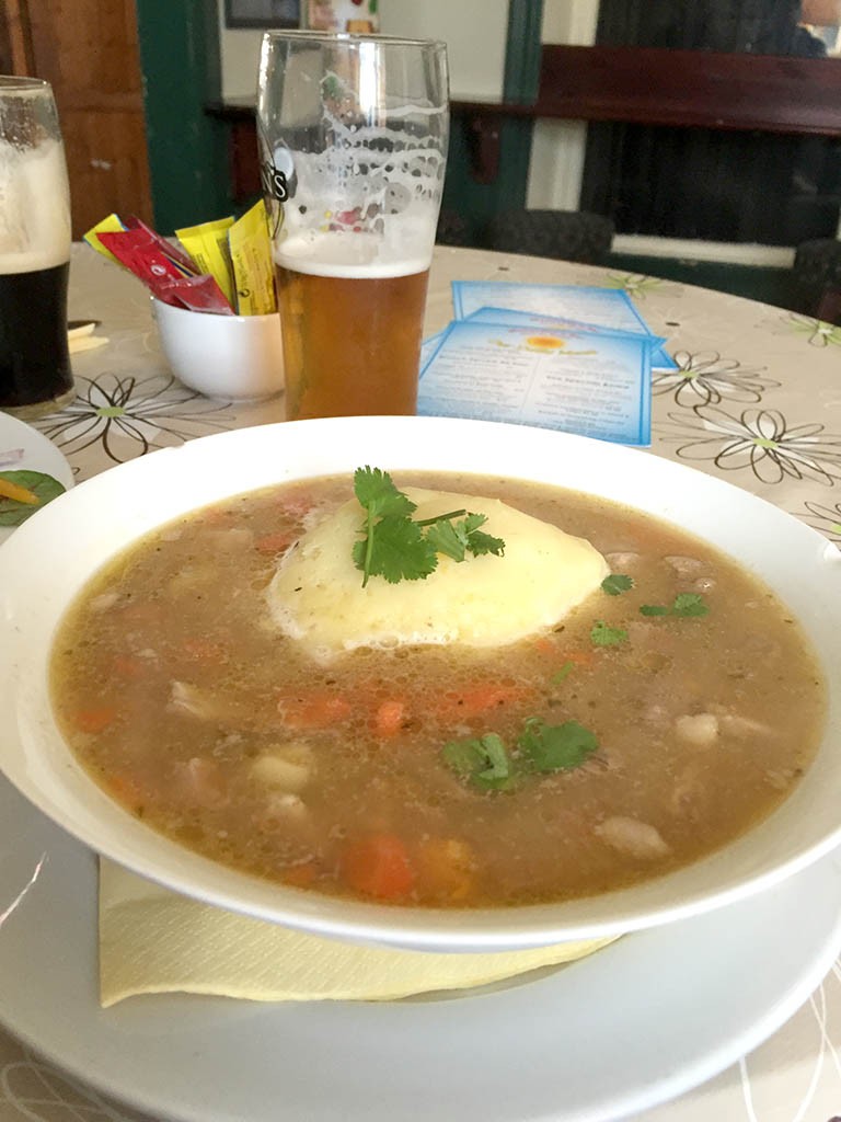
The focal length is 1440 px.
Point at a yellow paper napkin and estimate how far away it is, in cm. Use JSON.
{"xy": [274, 952], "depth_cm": 41.1}
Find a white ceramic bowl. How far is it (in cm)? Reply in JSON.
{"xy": [222, 352], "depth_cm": 68.4}
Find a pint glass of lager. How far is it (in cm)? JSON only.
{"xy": [353, 210], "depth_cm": 63.2}
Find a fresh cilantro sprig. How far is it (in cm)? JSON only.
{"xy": [522, 756], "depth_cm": 44.4}
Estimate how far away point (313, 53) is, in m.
0.608
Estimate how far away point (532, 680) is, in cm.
47.2
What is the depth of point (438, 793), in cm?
43.3
